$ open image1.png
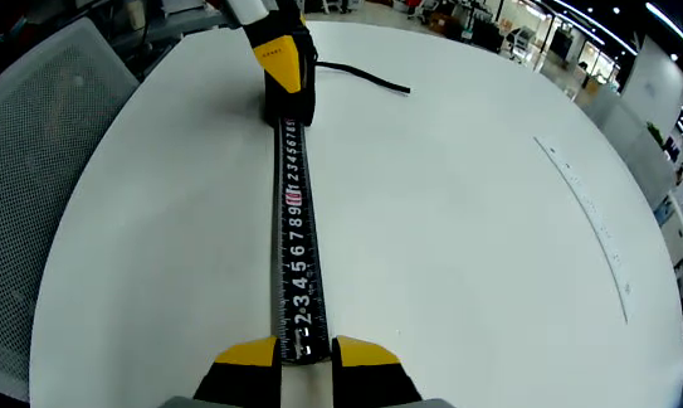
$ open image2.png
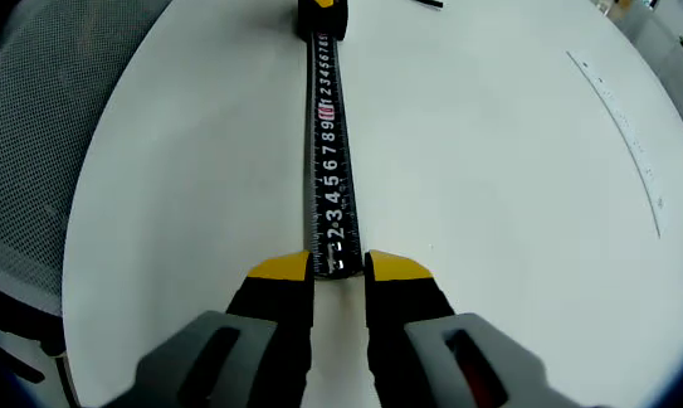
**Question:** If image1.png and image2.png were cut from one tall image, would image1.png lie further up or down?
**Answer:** up

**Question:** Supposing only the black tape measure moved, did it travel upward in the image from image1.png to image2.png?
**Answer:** yes

